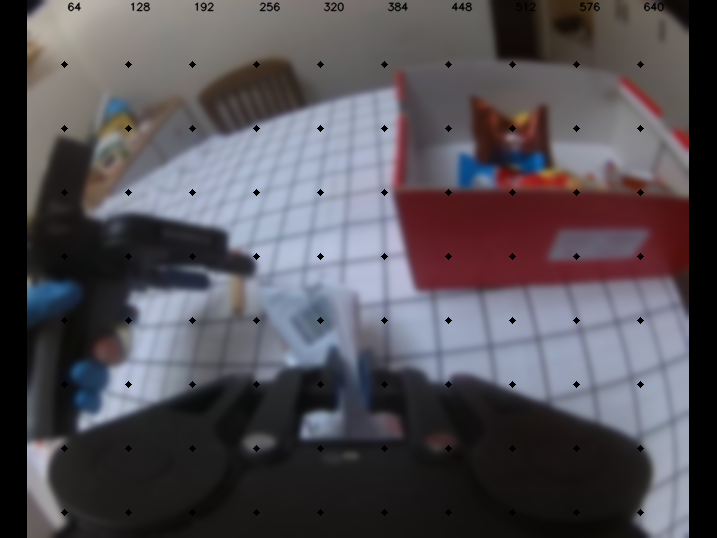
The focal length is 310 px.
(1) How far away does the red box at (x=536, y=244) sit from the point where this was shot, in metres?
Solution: Approximately 0.173 m
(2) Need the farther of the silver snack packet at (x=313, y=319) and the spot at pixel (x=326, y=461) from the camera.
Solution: The silver snack packet at (x=313, y=319)
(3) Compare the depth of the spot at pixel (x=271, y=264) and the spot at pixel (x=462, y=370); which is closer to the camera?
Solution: The spot at pixel (x=462, y=370)
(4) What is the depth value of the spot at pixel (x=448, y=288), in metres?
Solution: Approximately 0.239 m
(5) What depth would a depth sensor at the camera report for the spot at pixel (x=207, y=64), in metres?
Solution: Approximately 0.887 m
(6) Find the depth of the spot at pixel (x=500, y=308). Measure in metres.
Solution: Approximately 0.218 m
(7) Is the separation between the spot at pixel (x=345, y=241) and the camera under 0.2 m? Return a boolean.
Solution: False
